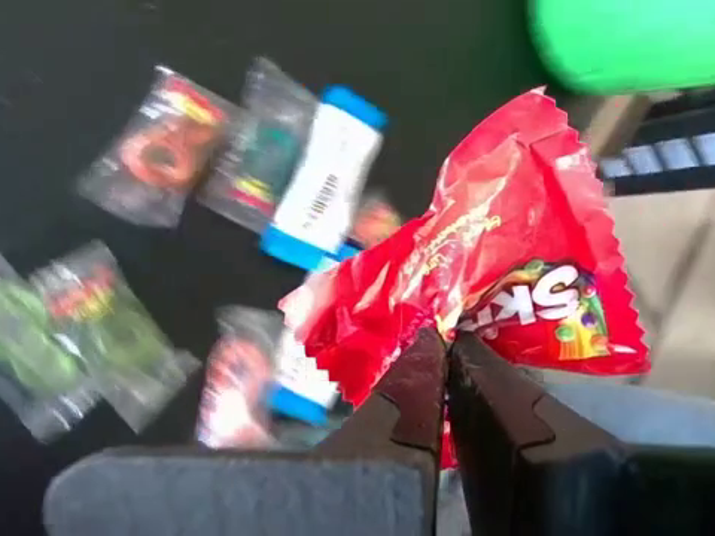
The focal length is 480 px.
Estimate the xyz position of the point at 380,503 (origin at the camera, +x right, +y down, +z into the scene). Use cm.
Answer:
(0.2, 1.7, 3.5)

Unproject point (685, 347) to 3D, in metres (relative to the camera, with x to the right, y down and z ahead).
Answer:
(1.564, 0.381, 2.142)

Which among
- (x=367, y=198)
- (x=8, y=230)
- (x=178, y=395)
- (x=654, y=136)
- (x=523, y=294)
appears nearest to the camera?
(x=523, y=294)

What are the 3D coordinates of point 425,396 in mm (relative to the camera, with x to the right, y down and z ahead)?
(10, 19, 72)

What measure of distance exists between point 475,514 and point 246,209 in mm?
192

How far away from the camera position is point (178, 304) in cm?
23.0

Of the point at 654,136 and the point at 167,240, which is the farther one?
the point at 654,136

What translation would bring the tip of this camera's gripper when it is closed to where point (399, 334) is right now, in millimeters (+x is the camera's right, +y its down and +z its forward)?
(-10, -4, 8)

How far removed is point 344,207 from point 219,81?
85 mm

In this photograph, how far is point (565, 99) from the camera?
353mm

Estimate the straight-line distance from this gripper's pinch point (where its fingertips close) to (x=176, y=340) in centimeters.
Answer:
16.1

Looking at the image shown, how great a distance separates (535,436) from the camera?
2.34 inches

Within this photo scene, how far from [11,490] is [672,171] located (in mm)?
679

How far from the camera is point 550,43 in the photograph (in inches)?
12.72

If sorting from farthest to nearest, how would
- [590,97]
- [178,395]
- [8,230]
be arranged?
[590,97], [178,395], [8,230]

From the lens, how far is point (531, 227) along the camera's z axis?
0.333 feet

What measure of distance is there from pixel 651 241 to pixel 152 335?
7.269ft

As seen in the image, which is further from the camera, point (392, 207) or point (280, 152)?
point (392, 207)

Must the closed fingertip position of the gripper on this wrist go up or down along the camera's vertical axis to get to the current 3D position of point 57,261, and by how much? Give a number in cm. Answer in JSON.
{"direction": "up", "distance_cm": 2.3}

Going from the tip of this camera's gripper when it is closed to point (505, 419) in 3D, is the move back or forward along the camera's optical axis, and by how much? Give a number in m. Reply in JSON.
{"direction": "back", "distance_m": 0.044}

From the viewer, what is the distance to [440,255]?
0.11 m

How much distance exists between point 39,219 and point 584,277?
0.677 ft

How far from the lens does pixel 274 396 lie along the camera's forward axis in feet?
0.81

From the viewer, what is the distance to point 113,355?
0.21 meters

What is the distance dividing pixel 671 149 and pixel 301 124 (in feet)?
1.67

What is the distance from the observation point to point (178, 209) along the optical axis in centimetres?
22.8

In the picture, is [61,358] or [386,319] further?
[61,358]
